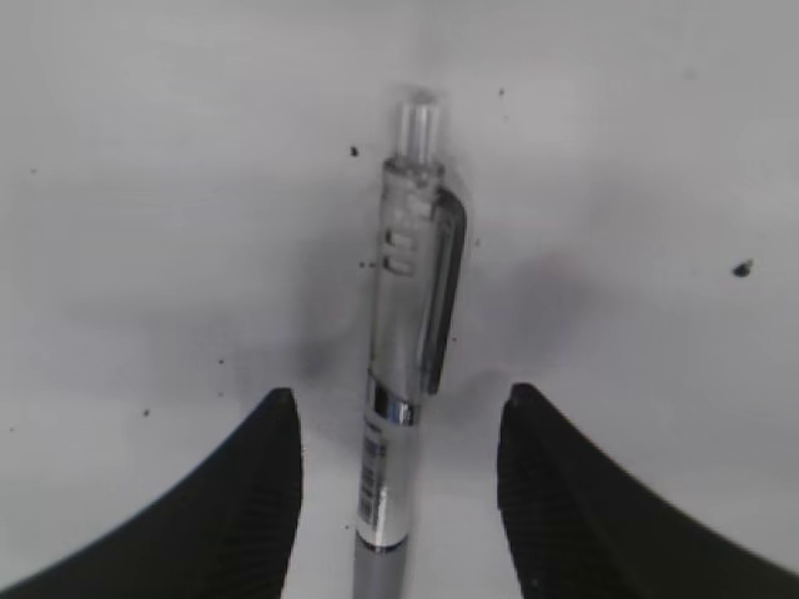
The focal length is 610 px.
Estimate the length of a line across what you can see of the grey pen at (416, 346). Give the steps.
Actual span ≈ 1.5 cm
Edge pixels: (371, 343), (444, 349)
Span in the image = √((444 - 371)² + (349 - 343)²) = 73 px
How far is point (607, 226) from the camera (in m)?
0.114
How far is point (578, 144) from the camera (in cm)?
10.8
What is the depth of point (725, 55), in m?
0.101
